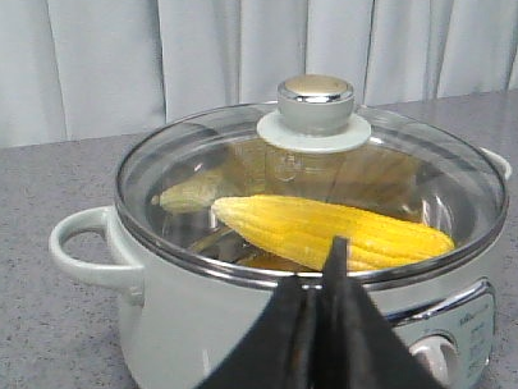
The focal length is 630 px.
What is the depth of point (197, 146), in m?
0.442
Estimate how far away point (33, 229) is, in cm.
57.9
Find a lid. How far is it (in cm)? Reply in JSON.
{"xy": [310, 151], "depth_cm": 35.7}
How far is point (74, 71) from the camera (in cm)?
72.3
